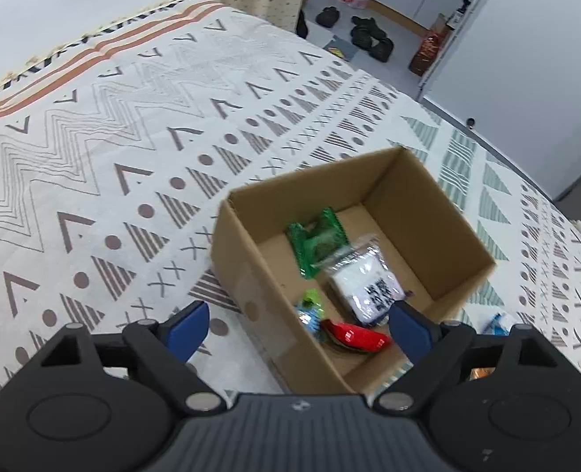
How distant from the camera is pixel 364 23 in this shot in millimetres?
1668

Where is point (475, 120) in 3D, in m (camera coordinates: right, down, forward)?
(0.883, -0.548, 1.321)

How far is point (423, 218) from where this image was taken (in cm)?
31.1

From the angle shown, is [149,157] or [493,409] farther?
[149,157]

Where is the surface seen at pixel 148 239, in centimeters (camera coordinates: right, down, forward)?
(-12.8, 0.4, 27.8)

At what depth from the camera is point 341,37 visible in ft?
5.228

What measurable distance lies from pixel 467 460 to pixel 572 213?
172.2 cm

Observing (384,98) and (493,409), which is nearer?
(493,409)

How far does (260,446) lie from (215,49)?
0.567 meters

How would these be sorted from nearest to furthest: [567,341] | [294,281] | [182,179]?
1. [294,281]
2. [182,179]
3. [567,341]

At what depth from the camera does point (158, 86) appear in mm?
391

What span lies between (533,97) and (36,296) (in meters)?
1.687

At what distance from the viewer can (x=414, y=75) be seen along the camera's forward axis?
159.9 cm

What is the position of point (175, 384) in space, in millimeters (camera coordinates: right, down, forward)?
(-26, 34, 66)

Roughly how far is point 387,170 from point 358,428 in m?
0.306

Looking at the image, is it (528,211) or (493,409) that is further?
(528,211)

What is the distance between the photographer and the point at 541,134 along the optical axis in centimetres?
115.5

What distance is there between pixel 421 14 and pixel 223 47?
7.462 feet

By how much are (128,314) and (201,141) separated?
0.208 metres

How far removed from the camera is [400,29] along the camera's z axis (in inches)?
77.56

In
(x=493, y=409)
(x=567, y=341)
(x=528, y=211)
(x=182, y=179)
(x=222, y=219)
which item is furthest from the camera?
(x=528, y=211)

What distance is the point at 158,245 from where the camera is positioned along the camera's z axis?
0.912ft

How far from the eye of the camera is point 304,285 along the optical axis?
292 millimetres
